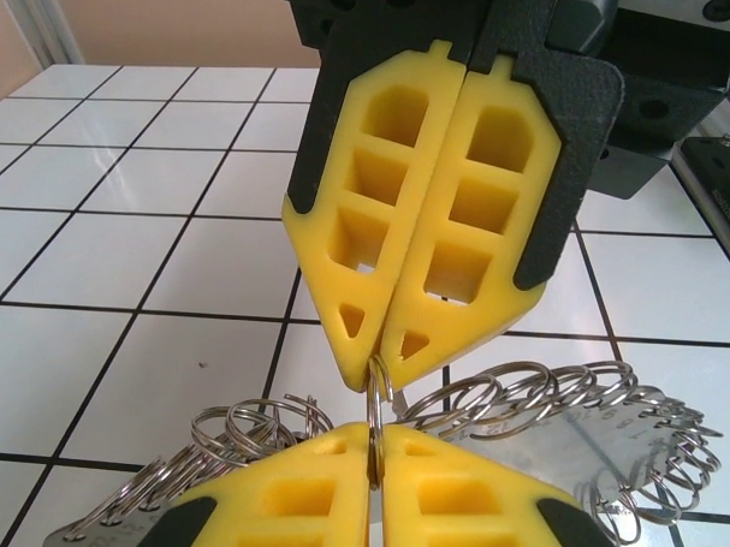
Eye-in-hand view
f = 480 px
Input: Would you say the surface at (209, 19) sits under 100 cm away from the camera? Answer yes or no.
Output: yes
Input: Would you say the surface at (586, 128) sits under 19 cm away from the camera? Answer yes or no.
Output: yes
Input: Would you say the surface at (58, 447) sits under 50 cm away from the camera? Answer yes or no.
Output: yes
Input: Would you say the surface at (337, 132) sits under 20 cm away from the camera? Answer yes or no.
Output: yes
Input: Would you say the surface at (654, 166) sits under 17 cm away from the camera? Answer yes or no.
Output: yes
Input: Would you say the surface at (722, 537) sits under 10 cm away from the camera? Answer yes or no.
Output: no
